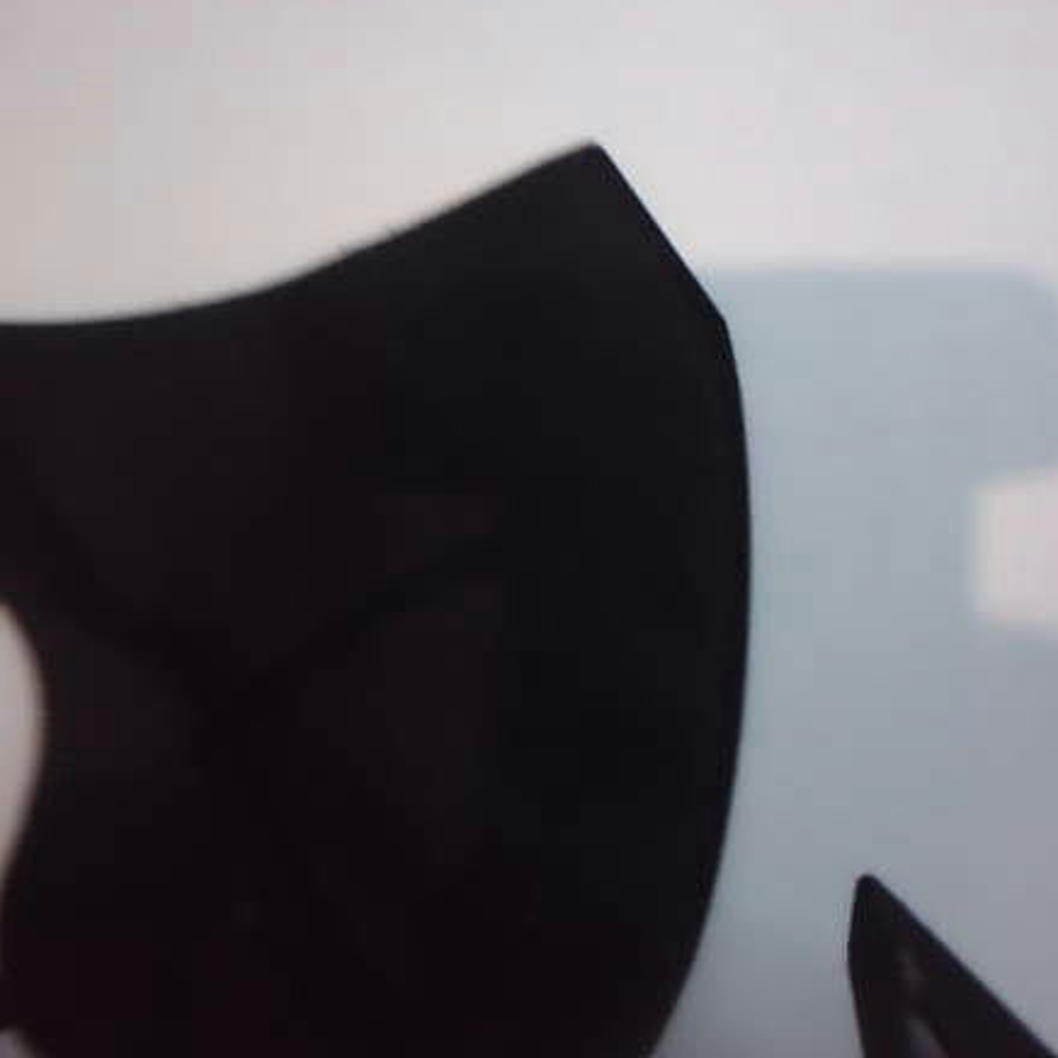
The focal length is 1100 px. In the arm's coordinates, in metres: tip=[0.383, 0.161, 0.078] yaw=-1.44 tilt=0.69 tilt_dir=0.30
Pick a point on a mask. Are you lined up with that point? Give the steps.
Mask: pixel (406, 670)
Where the gripper would land if it went straight down: (486, 822)
Gap right in the image ~ -0.011 m
Gap up in the image ~ 0.018 m
Image right, in the arm's axes = (cos(yaw), sin(yaw)) = (cos(-1.44), sin(-1.44)) = (0.130, -0.991)
Image up, in the arm's axes = (-sin(yaw), cos(yaw)) = (0.991, 0.130)
Move = gap right * image right + gap up * image up = -0.011 * (0.130, -0.991) + 0.018 * (0.991, 0.130) = (0.016, 0.013) m
Target = tip + move = (0.383, 0.161) + (0.016, 0.013) = (0.399, 0.174) m
Length of the move = sqrt(0.016**2 + 0.013**2) = 0.021 m
Lined up (within 0.02 m)? 0.021 >= 0.02, so no
